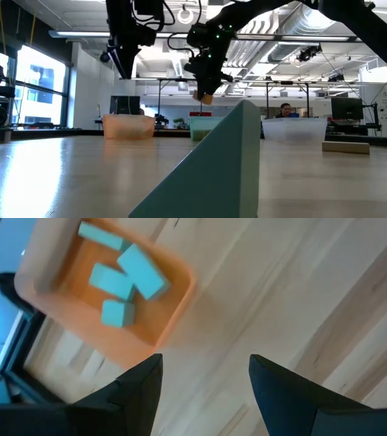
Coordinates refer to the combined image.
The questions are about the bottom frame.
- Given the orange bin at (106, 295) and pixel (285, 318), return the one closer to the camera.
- That would be pixel (285, 318).
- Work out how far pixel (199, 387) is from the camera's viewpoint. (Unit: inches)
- Approximately 10.9 inches.
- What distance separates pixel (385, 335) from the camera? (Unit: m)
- 0.227 meters or so.
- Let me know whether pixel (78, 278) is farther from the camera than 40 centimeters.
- No.
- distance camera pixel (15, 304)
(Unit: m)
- It's 0.275 meters away.
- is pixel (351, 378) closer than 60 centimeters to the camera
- Yes.
